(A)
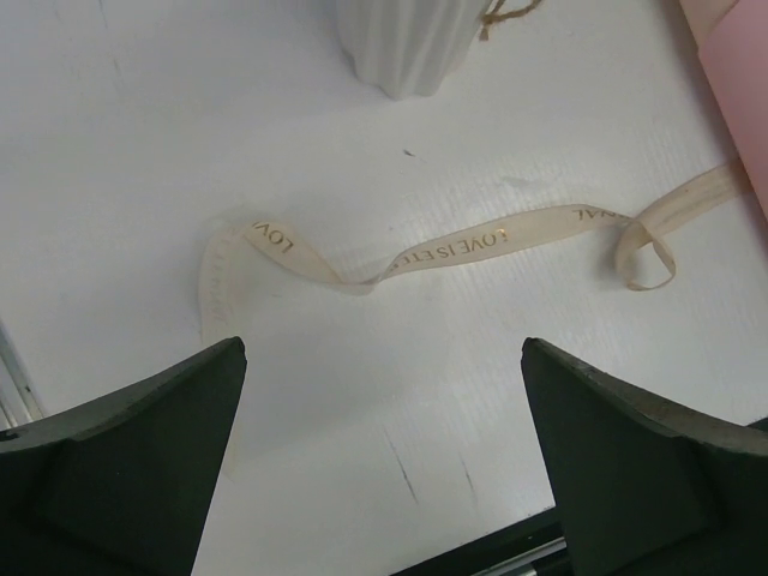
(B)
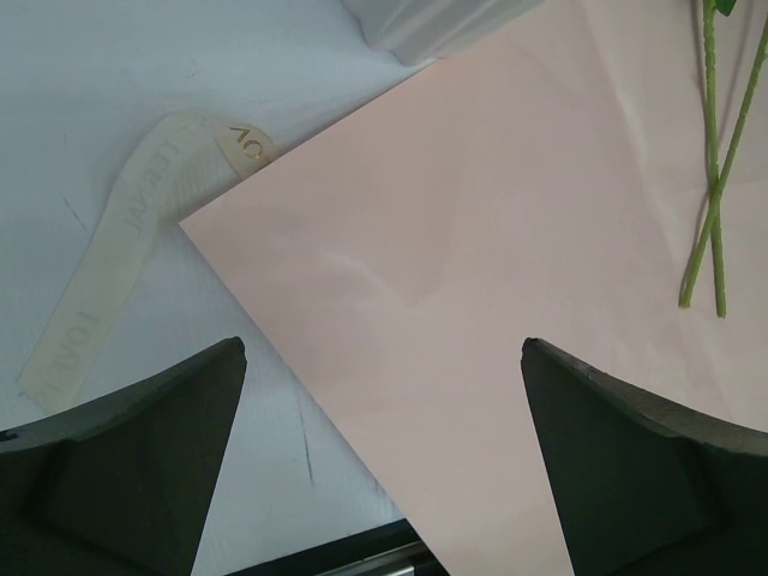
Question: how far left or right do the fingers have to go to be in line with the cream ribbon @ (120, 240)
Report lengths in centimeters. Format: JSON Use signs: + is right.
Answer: {"right_cm": -12.8}

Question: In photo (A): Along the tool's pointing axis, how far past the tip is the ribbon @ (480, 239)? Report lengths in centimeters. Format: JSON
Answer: {"result_cm": 14.8}

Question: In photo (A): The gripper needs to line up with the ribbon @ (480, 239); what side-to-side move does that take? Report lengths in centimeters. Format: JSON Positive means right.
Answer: {"right_cm": 6.4}

